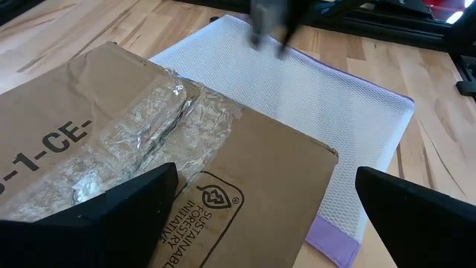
Side offset from my fingertips to the bag at x=326, y=112? Answer in cm.
Answer: 10.5 cm right
Along the gripper's pointing direction, would the bag at x=326, y=112 lie beyond a 14 cm advance? (Y/N)
Answer: Y
